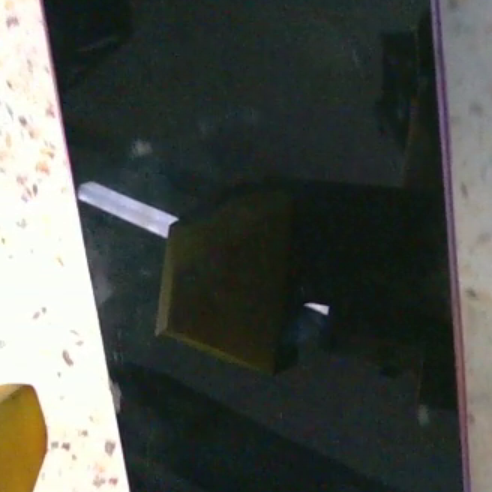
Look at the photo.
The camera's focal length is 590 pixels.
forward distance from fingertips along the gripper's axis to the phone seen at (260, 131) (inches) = 1.2
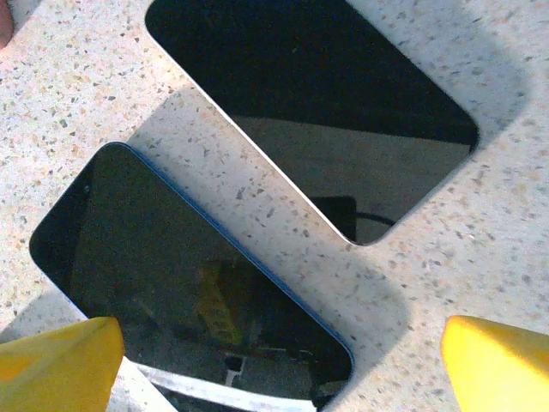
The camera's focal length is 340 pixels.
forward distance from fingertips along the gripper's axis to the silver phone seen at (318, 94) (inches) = 3.1
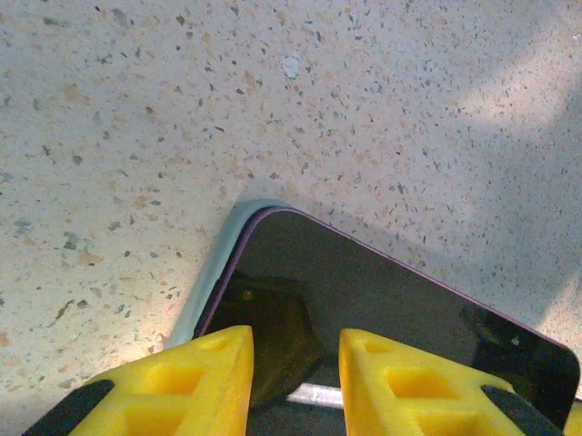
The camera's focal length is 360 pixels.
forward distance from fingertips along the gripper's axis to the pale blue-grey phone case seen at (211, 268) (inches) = 0.9
